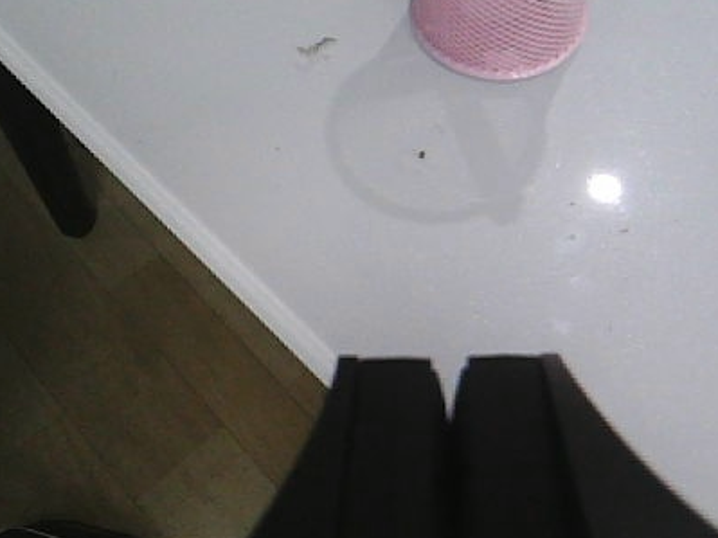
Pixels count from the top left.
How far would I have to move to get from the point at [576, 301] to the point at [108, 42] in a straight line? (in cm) about 24cm
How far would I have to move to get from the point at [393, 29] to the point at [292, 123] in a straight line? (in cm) about 7cm
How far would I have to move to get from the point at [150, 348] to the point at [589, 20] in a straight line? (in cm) about 92cm
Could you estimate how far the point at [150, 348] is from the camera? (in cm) about 120cm
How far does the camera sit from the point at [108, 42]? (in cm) about 40cm
